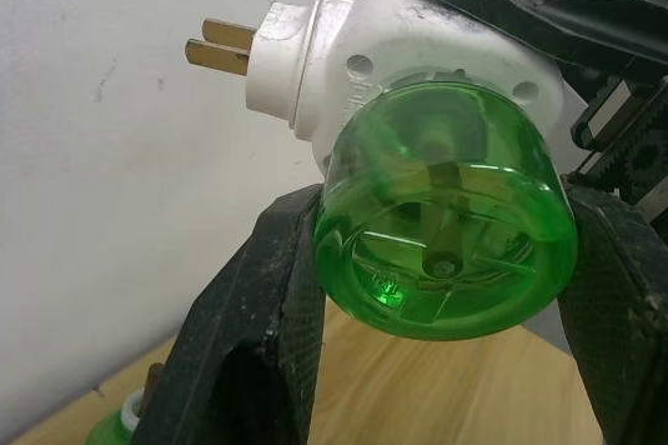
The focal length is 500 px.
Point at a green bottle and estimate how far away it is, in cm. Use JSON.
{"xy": [445, 238], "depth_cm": 7.6}
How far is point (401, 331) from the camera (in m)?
0.086
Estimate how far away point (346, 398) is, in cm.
31.2
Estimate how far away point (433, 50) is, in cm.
9.2
